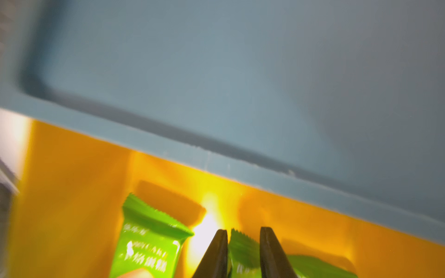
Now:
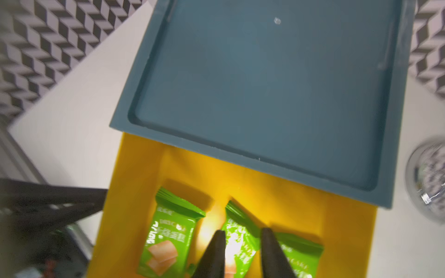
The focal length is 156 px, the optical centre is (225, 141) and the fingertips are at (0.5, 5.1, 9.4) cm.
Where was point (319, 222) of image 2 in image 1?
[350, 242]
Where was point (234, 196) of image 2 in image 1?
[234, 204]
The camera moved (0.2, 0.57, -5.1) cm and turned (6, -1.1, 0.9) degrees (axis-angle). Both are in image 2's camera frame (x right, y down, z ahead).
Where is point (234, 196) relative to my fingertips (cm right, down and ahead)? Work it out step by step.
In image 1: (234, 204)
Lens distortion: small
Corrected for the turn = (234, 204) rotated by (-6, 1.1, -0.9) degrees = (239, 224)
Parallax in y = 224 − 196 = 28 px
Pixels from centre = 224 − 141 = 83 px
Depth = (focal length × move down − pixels from centre × move ahead) ÷ parallax = (156 × 0.57 − 83 × (-5.1)) ÷ 28 = (88.92 − (-423.3)) ÷ 28 = 512.22 ÷ 28 = 18.3 cm
Right of the camera ≈ 1.1 cm
Down from the camera ≈ 6.0 cm
Offset = (right, down, depth) − fingertips = (1.1, 6.0, 18.3) − (0.5, 5.1, 9.4) = (0.6, 0.9, 8.9) cm
Would closing now pinch that exact spot? no
